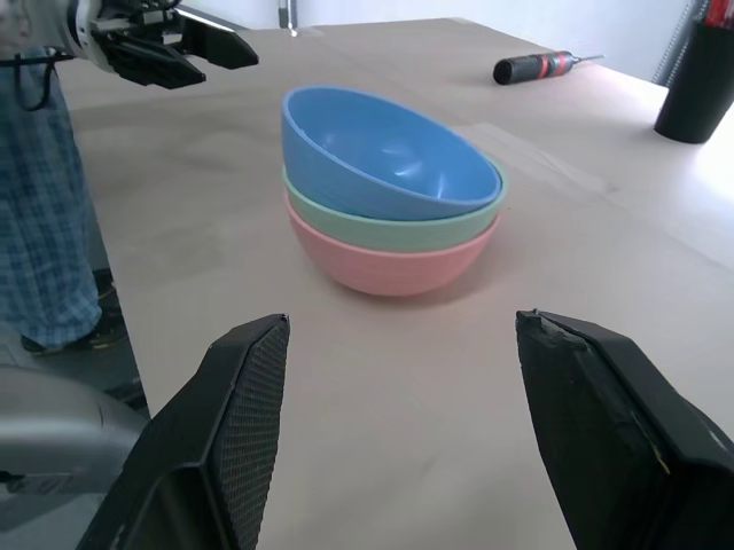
Quick one: depth of the salmon-pink plastic bowl near 390,264, in metres? Leave out the unit.

0.24

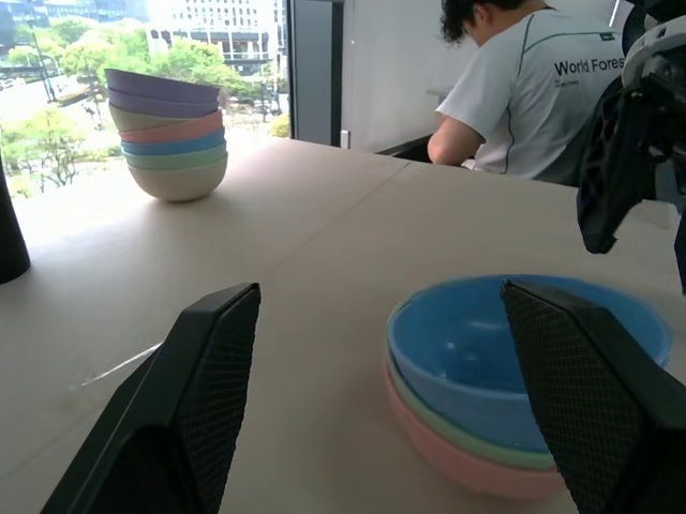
Quick one: depth of the white shirt near 524,86, in metres? Leave out the unit.

0.89

